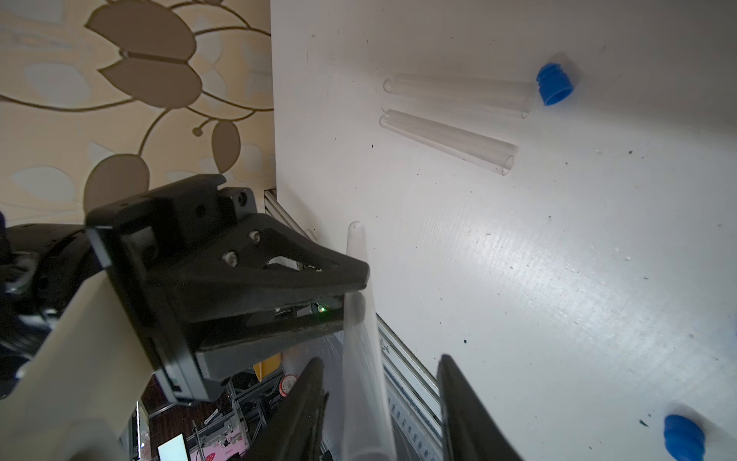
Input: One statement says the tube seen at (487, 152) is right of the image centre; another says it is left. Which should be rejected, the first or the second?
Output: the second
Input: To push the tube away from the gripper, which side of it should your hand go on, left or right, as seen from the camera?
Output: left
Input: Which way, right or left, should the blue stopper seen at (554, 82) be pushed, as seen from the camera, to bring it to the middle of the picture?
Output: left
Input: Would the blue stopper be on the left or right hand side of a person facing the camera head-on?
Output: left
